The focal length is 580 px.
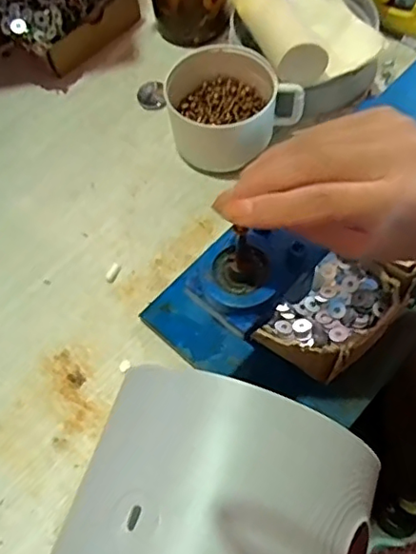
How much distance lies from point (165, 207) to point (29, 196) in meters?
0.145

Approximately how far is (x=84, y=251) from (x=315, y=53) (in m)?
0.296

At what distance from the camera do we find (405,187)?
0.262m

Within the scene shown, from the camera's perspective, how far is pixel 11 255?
57.9cm

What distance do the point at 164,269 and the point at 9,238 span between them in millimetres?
163

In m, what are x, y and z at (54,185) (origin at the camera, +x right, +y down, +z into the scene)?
(-0.164, -0.098, 0.618)

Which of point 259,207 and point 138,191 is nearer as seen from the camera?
point 259,207

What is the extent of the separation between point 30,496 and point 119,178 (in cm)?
32.4

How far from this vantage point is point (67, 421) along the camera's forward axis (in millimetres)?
501

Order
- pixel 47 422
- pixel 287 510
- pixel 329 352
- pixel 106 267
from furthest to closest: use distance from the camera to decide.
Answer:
pixel 106 267 → pixel 47 422 → pixel 329 352 → pixel 287 510

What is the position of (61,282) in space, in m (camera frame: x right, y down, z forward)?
(-0.142, 0.005, 0.560)

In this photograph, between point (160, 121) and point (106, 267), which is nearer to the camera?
point (106, 267)

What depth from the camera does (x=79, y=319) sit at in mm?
544

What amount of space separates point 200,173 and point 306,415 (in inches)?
15.04

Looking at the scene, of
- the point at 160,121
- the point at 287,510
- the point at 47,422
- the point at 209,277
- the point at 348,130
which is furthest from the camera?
the point at 160,121

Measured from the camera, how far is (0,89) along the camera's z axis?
0.680 metres

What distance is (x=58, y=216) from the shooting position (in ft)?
1.965

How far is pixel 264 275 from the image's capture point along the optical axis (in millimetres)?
339

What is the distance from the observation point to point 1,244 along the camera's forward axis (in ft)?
1.921

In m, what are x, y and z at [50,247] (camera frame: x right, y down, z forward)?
(-0.158, -0.030, 0.581)

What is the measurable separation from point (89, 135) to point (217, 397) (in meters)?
0.443

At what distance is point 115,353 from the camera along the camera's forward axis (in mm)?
526

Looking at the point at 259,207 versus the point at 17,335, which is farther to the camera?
the point at 17,335
